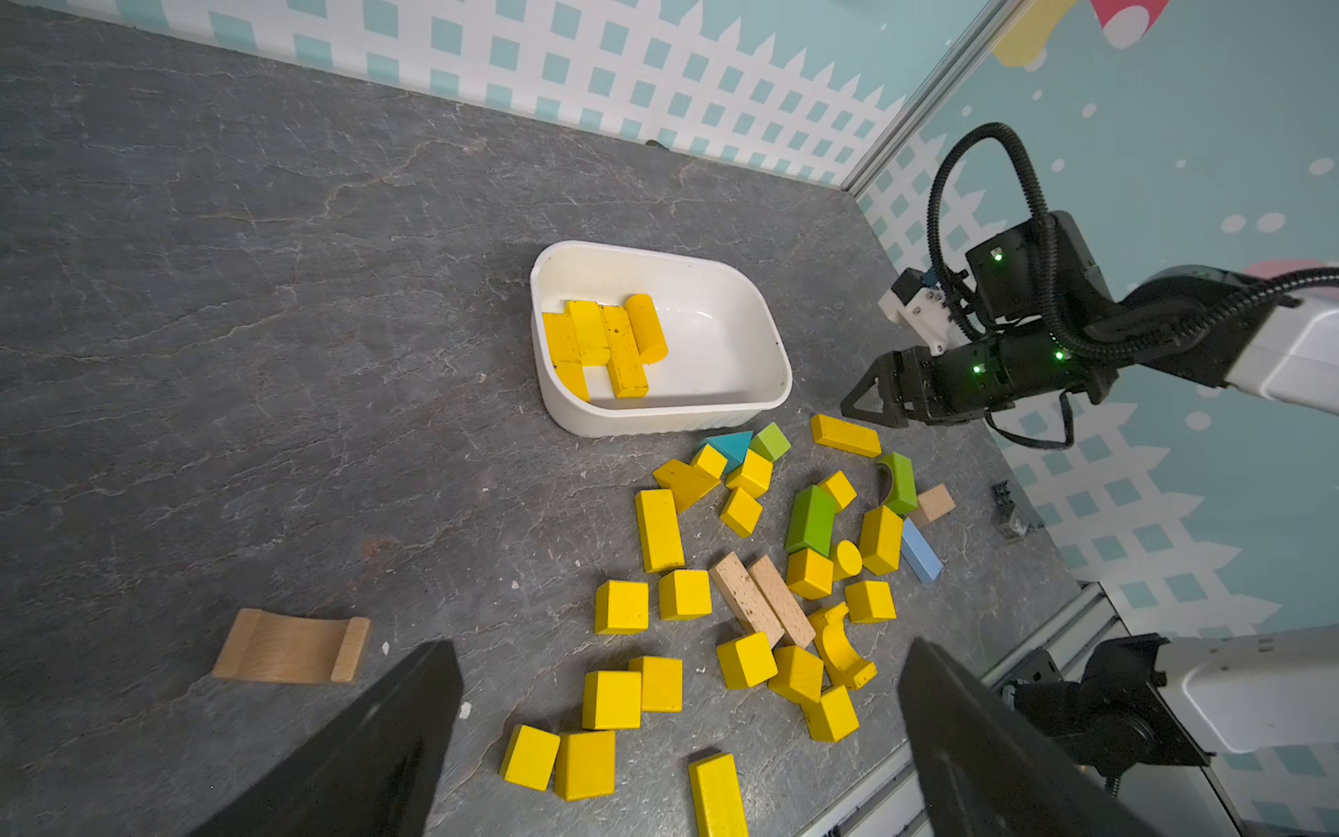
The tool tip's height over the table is 10.1 in.
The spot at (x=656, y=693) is 1.1 in above the table.
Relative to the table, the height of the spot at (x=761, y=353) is 1.6 in.
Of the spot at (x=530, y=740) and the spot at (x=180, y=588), the spot at (x=180, y=588) is lower.
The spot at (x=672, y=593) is 0.9 in above the table.
